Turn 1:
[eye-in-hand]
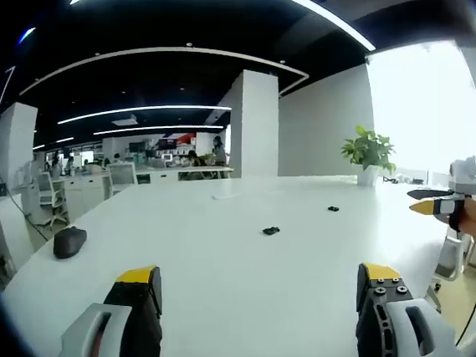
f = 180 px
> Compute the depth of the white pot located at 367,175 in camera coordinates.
827 mm
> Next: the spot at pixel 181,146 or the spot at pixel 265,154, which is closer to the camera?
the spot at pixel 265,154
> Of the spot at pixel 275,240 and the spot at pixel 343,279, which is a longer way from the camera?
the spot at pixel 275,240
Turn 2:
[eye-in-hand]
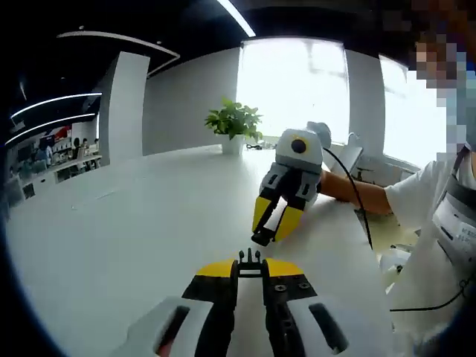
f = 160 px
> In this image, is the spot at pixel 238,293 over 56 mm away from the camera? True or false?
true
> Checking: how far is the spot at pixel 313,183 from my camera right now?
208 mm
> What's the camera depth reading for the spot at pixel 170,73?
2438 mm
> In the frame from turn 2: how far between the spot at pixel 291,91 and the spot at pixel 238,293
2507 mm
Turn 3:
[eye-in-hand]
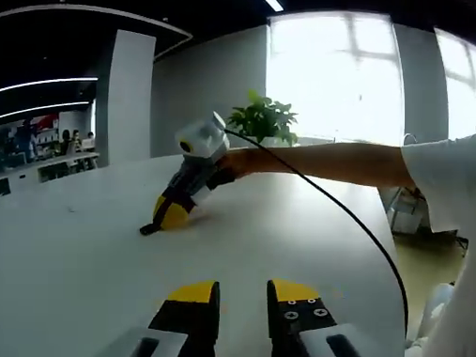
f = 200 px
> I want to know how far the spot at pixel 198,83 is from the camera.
2918 mm
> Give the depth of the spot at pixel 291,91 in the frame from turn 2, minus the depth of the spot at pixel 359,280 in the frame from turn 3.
1810 mm
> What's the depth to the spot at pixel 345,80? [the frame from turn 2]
1575 mm
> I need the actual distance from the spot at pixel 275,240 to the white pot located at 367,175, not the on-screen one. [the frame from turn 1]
892 mm
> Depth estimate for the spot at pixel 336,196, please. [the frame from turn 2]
322 mm
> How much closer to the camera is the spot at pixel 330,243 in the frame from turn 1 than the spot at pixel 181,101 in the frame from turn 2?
2306 mm
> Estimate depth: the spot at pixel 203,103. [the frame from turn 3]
2936 mm
